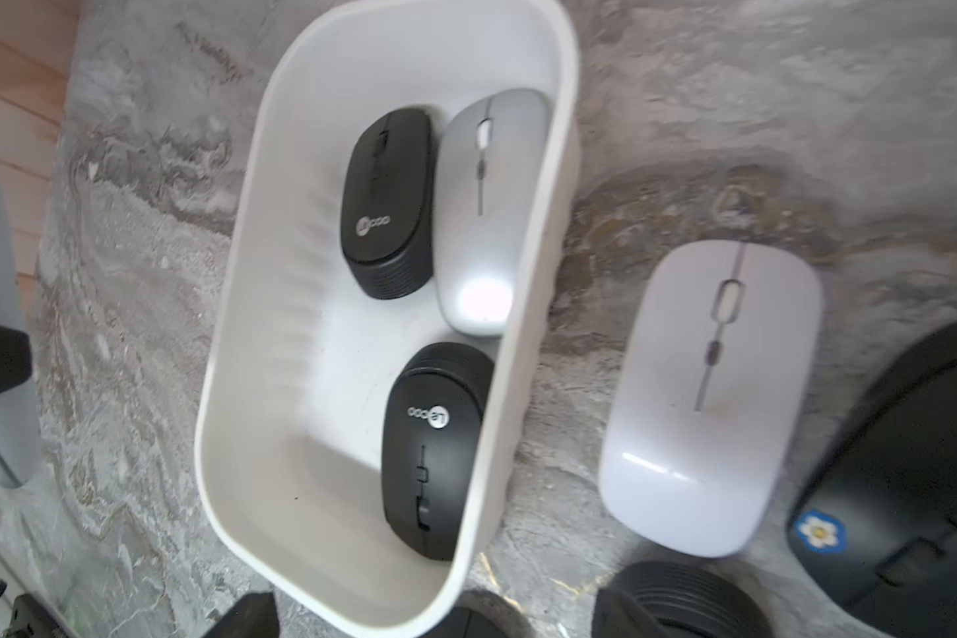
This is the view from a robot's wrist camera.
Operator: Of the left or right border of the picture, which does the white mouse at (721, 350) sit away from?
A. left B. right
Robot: A
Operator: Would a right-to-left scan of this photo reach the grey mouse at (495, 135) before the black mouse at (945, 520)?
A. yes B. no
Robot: B
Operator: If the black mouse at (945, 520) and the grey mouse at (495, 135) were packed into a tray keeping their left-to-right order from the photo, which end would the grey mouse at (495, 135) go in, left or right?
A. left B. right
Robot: A
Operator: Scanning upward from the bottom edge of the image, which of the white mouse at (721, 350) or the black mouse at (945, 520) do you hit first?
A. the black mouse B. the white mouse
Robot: A
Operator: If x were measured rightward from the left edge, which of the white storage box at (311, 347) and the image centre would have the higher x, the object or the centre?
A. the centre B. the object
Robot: A
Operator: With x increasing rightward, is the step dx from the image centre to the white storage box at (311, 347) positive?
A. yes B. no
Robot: B
